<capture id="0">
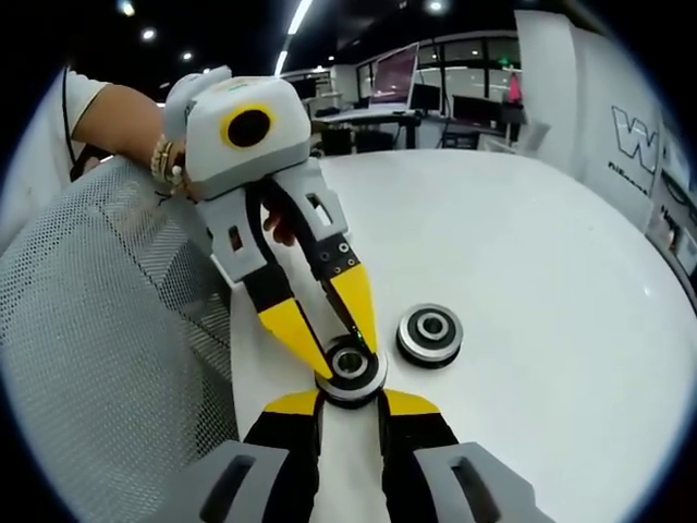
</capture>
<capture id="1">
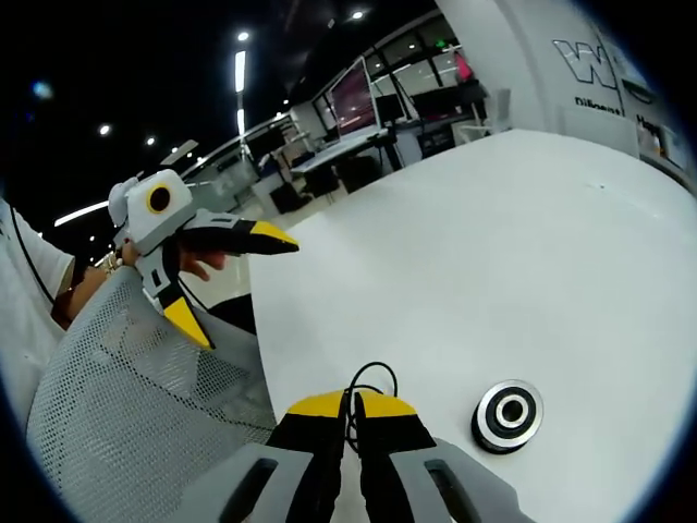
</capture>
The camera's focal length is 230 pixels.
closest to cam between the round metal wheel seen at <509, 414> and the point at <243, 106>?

round metal wheel seen at <509, 414>

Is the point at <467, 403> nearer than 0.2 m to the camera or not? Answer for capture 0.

yes

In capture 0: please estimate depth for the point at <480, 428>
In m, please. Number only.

0.099

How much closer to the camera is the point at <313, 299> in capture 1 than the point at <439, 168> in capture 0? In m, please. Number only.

0.168

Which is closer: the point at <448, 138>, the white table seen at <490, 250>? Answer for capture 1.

white table seen at <490, 250>

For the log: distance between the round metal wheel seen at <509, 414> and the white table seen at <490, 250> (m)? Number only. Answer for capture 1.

0.176

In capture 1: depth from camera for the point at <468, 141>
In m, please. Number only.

1.412

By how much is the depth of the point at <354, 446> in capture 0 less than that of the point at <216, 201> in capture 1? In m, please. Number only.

4.319

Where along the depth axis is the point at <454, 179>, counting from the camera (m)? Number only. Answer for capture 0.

0.383

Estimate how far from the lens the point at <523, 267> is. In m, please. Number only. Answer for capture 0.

0.196

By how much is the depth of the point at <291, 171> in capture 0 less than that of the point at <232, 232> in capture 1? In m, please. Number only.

0.065

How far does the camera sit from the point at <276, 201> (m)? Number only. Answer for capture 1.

3.535

